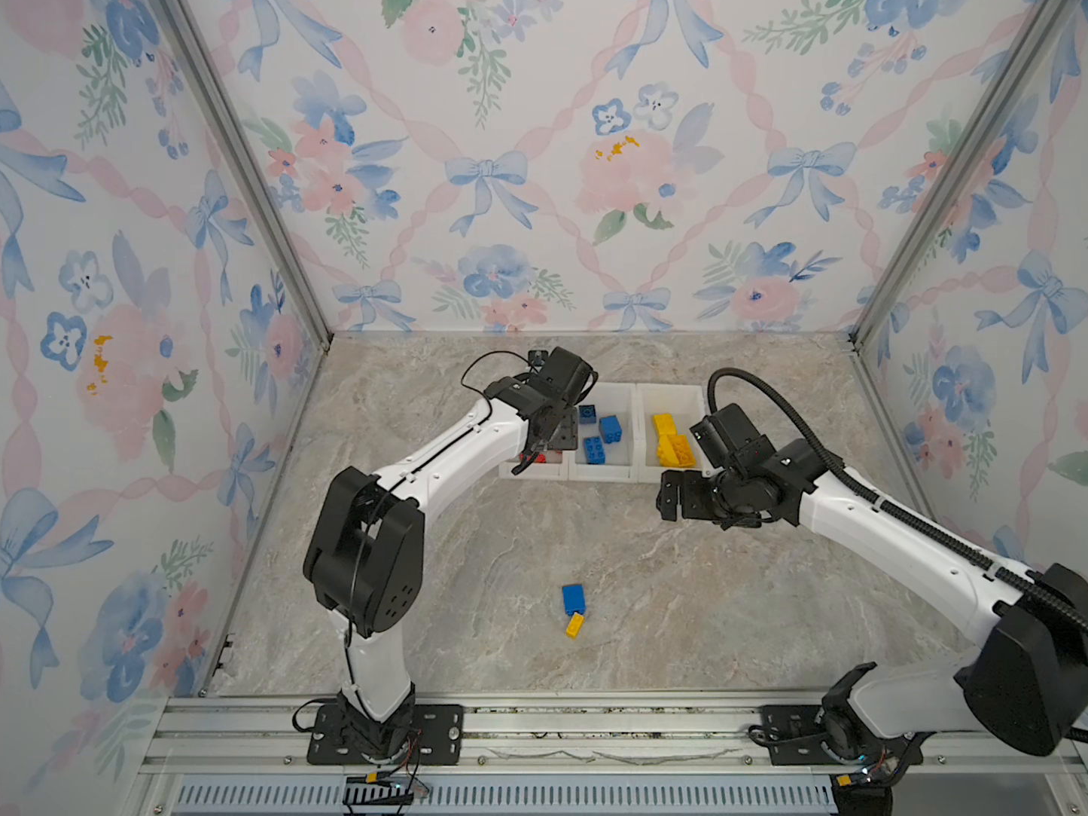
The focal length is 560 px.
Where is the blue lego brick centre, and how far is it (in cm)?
(575, 599), 87.0 cm
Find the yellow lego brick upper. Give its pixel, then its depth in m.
(666, 426), 1.060 m
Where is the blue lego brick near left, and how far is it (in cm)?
(595, 454), 101.8 cm
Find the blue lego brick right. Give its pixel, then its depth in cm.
(611, 426), 105.2 cm
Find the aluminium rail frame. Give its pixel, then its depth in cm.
(543, 757), 74.4 cm
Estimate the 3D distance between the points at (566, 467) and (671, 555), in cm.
22.5
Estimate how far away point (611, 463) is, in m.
1.023
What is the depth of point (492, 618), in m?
0.856
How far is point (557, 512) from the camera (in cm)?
96.8
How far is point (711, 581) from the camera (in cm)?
89.4
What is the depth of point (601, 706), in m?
0.789
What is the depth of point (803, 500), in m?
0.559
